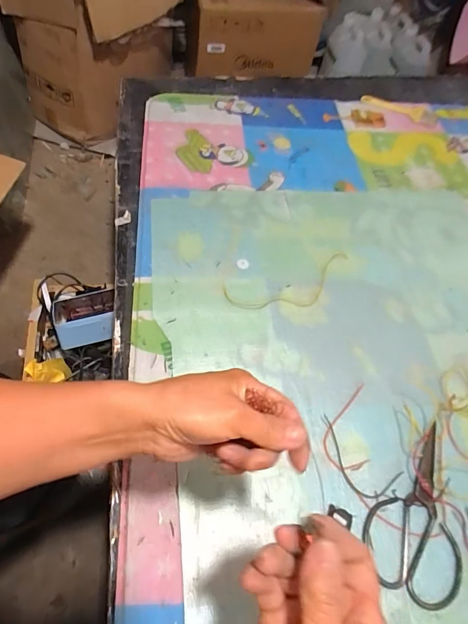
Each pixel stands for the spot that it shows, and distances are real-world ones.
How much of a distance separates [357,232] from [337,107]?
0.387m

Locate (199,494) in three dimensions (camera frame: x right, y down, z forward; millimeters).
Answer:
(-43, 209, 465)

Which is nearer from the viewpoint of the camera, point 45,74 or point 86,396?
point 86,396

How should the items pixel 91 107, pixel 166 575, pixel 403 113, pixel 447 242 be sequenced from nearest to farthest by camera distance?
pixel 166 575 < pixel 447 242 < pixel 403 113 < pixel 91 107

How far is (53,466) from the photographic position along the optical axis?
0.887 ft

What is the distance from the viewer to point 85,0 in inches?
32.02

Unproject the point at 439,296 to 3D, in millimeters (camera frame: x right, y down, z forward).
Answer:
(319, -27, 678)

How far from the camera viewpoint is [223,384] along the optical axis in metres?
0.292

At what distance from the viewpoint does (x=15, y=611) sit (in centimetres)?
60.0

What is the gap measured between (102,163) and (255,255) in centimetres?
72.8

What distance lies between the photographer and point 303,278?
649 millimetres

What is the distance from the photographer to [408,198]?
789 millimetres

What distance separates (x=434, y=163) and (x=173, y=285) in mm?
622

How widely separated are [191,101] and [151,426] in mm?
821

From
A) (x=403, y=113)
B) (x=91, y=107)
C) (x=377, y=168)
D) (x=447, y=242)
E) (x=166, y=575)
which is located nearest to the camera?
(x=166, y=575)

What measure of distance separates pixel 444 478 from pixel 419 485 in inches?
1.37

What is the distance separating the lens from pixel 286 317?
2.012 feet

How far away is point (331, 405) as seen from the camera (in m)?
0.548

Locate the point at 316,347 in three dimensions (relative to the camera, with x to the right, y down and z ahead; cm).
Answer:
(11.3, 4.9, 59.2)

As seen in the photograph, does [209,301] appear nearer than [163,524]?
No

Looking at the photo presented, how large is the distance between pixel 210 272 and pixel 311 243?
187 mm

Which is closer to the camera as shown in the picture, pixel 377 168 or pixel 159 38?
pixel 377 168

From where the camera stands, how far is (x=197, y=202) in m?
0.711
